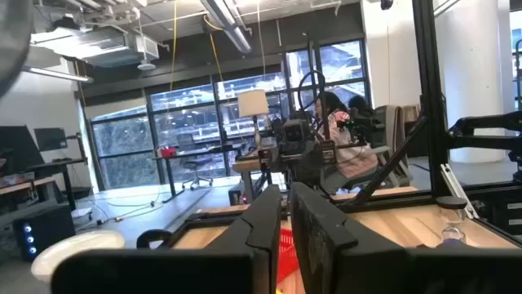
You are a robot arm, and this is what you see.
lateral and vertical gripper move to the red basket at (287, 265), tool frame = 3 centimeters to the right and 31 centimeters down.
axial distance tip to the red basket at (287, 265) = 29 centimeters.
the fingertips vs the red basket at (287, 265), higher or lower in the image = Higher.
